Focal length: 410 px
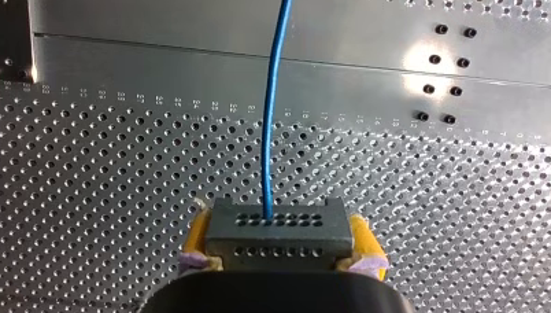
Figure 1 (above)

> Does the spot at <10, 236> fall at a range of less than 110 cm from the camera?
Yes
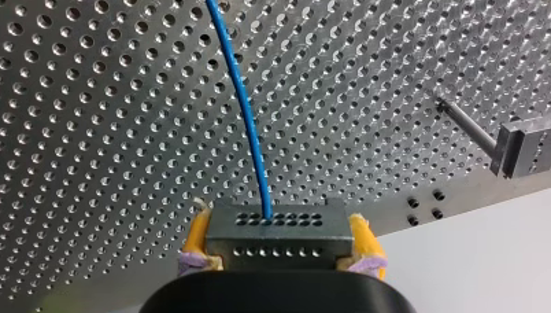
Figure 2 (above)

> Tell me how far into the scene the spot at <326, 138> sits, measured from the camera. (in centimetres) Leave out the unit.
39.2
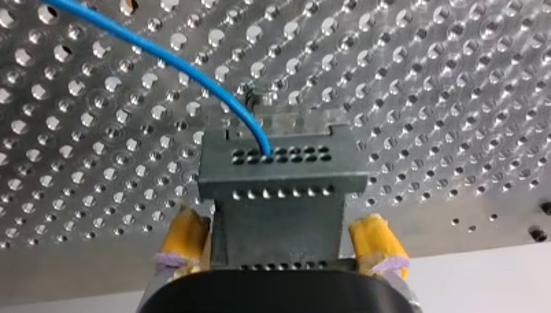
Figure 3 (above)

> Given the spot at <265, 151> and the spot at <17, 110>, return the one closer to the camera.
spot at <265, 151>
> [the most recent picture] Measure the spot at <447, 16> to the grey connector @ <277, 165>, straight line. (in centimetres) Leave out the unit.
16.9
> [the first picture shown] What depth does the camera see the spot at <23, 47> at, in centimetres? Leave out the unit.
42.3
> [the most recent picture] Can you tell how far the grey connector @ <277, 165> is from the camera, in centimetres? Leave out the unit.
10.6
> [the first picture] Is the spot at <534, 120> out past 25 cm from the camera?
Yes
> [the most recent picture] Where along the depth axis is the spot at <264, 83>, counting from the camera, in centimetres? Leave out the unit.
23.7
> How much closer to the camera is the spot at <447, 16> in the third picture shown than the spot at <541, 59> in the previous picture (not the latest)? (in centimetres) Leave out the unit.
15.7
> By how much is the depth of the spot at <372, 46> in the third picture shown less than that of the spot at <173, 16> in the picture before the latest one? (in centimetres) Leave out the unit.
6.6
